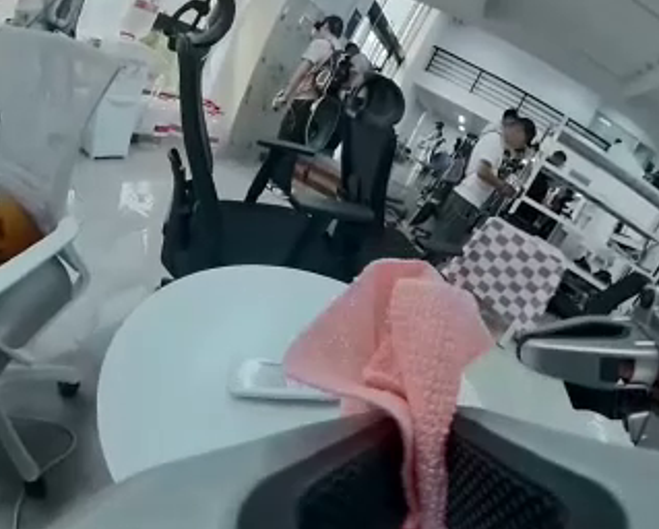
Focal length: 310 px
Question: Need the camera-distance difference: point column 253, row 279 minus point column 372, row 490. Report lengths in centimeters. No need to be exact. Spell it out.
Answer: forty-three centimetres

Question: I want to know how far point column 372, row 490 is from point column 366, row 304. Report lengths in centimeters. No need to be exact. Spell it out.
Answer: six centimetres

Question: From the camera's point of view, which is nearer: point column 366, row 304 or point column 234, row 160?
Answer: point column 366, row 304

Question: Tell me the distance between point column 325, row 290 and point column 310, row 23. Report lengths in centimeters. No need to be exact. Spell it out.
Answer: three hundred fifty-three centimetres

